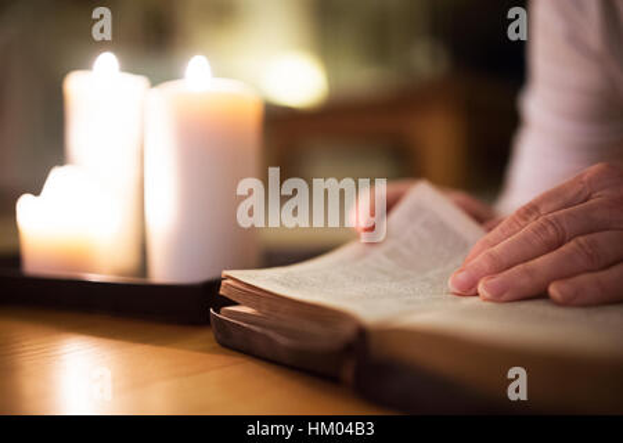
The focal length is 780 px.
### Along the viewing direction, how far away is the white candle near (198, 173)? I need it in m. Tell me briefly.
The camera is separated from the white candle near (198, 173) by 0.514 meters.

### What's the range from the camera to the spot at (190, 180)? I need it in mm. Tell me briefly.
The distance between the lens and the spot at (190, 180) is 514 millimeters.

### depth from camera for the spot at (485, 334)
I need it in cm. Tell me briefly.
In this image, the depth of the spot at (485, 334) is roughly 34.0 centimeters.

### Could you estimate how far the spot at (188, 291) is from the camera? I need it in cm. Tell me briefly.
The spot at (188, 291) lies at roughly 47.9 centimeters from the camera.

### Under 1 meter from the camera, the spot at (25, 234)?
yes

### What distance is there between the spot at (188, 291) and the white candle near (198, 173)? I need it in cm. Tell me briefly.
The spot at (188, 291) and the white candle near (198, 173) sit about 8.3 centimeters from each other.

